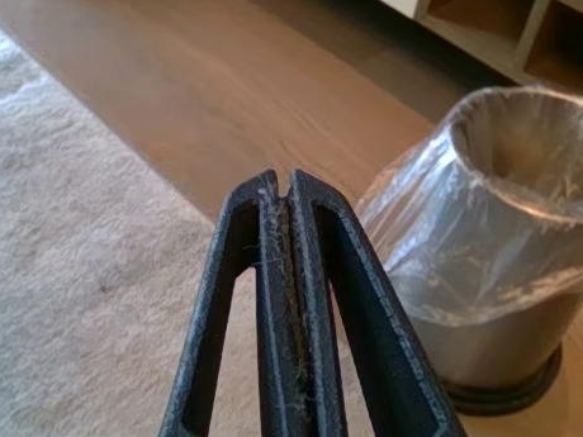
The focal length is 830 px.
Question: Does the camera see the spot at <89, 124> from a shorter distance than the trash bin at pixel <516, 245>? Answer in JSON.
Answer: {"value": false}

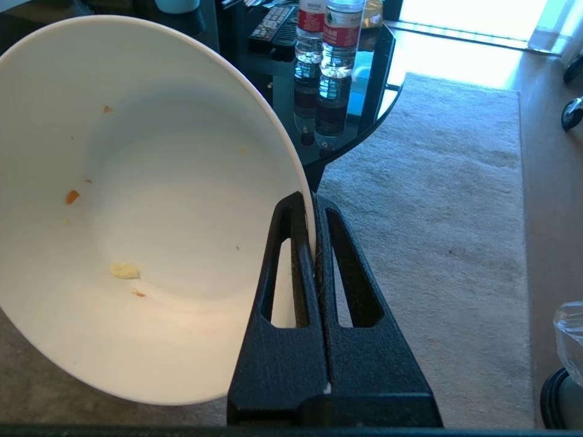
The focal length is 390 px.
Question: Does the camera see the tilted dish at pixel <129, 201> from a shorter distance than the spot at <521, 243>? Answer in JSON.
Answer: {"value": true}

